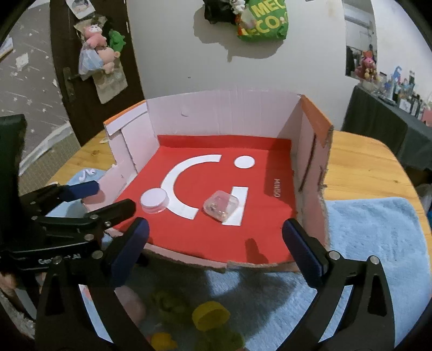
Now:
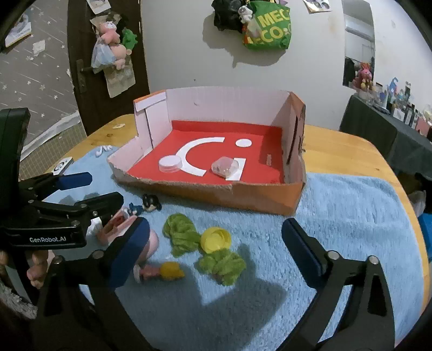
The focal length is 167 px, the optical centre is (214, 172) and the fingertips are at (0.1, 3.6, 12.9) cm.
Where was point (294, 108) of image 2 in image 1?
[309, 118]
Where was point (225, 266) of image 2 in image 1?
[222, 349]
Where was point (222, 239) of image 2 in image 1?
[218, 319]
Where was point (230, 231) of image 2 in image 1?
[228, 301]
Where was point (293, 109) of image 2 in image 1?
[306, 118]
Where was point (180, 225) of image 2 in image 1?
[166, 300]
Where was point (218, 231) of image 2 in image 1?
[213, 311]
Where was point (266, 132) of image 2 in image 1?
[271, 146]
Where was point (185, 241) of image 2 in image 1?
[174, 318]
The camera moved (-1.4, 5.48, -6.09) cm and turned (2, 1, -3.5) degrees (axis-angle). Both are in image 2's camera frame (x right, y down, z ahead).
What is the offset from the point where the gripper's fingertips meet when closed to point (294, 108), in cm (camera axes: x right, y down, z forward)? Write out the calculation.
Match in image 1: (309, 118)
Lens distortion: too large to triangulate
Estimated depth ≈ 23.0 cm
Right of the camera ≈ 12.7 cm
Down from the camera ≈ -10.2 cm
From the fingertips = (right, down, depth) − fingertips = (12.7, -10.2, 23.0) − (0.1, 3.6, 12.9) = (12.6, -13.8, 10.1) cm
Between the fingers? no
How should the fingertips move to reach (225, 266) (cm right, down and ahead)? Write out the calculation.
Match in image 1: (222, 349)
Lens distortion: too large to triangulate
Estimated depth ≈ 12.6 cm
Right of the camera ≈ 0.9 cm
Down from the camera ≈ 8.0 cm
From the fingertips = (right, down, depth) − fingertips = (0.9, 8.0, 12.6) − (0.1, 3.6, 12.9) = (0.8, 4.4, -0.3) cm
Between the fingers? no
